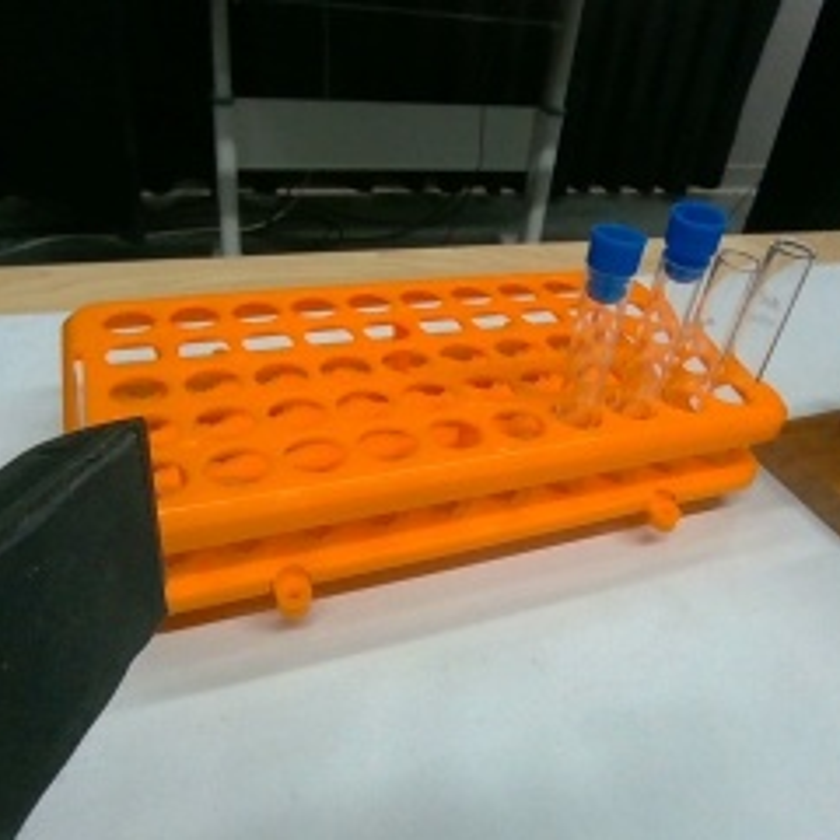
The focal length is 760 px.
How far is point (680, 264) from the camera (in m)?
0.224
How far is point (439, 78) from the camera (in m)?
2.012
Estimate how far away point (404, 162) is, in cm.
178.4
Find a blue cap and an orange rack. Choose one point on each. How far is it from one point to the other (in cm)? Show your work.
Blue cap: at (698, 222), depth ≈ 22.4 cm
Orange rack: at (362, 449), depth ≈ 23.2 cm
Gap in the image plane ≈ 12.1 cm
Depth gap = 23.2 − 22.4 = 0.8 cm
Total distance = √(gap in the image plane² + depth gap²) = √(12.1² + 0.8²) = 12.1 cm
